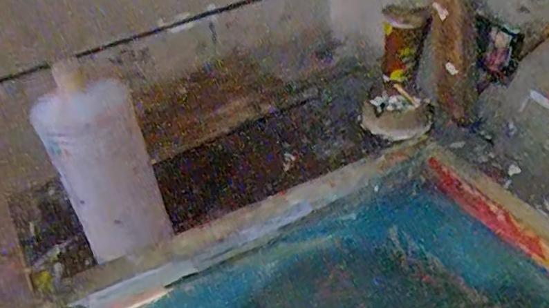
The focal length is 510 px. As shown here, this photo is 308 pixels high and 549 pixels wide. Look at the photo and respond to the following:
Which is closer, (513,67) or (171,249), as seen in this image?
(171,249)

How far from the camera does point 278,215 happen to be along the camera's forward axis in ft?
1.68

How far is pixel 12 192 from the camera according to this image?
0.66 m

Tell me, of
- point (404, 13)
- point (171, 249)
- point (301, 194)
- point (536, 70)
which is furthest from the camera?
point (404, 13)

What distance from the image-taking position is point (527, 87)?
0.63 metres

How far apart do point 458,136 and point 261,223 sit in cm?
31.7

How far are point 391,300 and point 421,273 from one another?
0.05 meters

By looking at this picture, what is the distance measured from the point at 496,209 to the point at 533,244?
0.05 metres

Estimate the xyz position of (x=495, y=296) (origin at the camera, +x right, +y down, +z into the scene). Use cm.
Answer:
(20.1, 13.0, 46.9)

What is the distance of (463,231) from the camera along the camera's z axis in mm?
519

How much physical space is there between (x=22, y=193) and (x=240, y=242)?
13.61 inches

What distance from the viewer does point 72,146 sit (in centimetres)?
43.6

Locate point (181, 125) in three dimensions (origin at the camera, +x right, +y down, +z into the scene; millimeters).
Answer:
(-121, -37, 669)

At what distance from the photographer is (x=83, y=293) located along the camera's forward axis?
1.396ft

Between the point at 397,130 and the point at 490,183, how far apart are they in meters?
0.15

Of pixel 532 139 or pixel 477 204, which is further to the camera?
pixel 532 139

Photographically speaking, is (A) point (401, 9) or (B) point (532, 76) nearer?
(B) point (532, 76)

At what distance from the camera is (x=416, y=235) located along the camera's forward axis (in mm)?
525

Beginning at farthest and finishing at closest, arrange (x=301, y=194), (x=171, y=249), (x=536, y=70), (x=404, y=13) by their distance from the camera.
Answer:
(x=404, y=13) > (x=536, y=70) > (x=301, y=194) > (x=171, y=249)

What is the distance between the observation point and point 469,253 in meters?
0.50

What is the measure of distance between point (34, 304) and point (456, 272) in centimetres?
37.4

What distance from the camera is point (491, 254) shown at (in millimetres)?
497

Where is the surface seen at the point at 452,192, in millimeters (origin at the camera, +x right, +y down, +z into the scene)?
(192, 41, 554)
